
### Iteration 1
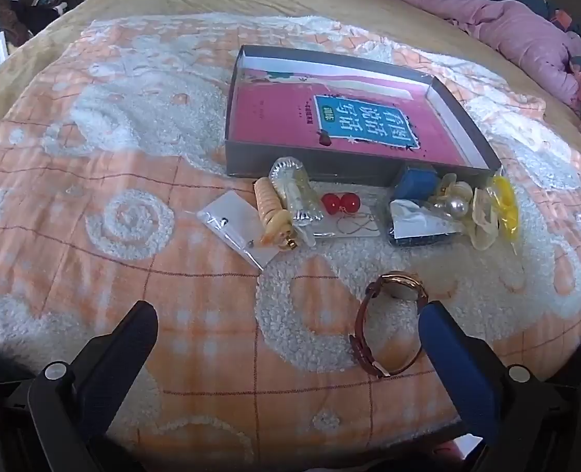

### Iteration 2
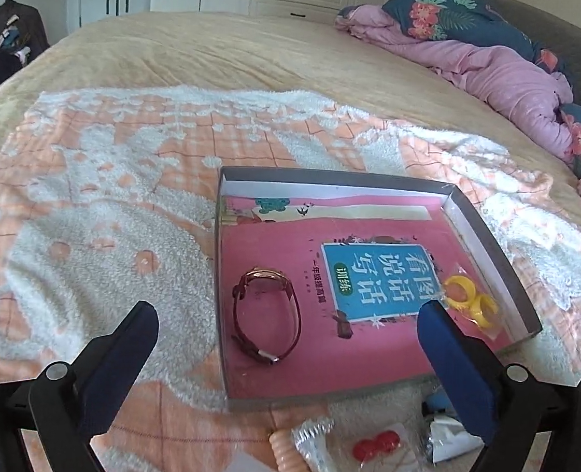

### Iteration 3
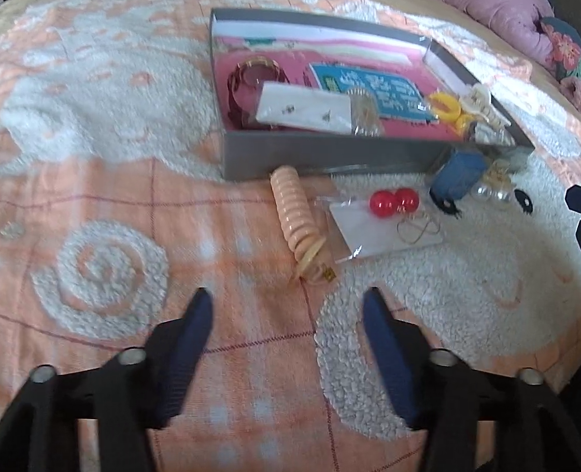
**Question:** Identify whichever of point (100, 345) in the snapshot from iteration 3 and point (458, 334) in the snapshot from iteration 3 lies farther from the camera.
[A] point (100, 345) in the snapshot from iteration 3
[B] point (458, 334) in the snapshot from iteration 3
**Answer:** [B]

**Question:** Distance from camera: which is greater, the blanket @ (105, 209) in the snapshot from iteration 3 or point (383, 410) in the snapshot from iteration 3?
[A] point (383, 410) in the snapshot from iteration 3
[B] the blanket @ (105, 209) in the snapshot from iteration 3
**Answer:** [B]

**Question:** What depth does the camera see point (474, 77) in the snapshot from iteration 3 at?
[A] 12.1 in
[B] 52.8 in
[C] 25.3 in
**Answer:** [A]

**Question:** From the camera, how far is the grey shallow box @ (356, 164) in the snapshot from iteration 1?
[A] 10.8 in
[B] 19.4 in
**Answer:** [A]

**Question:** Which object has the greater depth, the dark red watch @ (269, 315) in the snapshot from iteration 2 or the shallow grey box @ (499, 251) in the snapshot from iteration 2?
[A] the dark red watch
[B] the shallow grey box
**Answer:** [B]

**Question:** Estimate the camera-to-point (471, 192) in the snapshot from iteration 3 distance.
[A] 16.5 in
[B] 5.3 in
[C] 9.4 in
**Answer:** [C]

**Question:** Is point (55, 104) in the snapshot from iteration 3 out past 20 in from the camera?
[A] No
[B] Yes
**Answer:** [A]

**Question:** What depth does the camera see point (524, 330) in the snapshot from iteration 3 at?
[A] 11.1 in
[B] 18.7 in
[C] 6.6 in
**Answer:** [C]

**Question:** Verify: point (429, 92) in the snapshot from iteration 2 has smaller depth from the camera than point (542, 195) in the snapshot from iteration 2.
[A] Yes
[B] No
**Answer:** [B]

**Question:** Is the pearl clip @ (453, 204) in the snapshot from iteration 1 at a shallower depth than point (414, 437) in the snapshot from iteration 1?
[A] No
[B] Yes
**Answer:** [A]

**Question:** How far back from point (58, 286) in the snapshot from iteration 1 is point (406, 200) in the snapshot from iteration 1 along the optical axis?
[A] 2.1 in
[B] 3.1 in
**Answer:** [B]

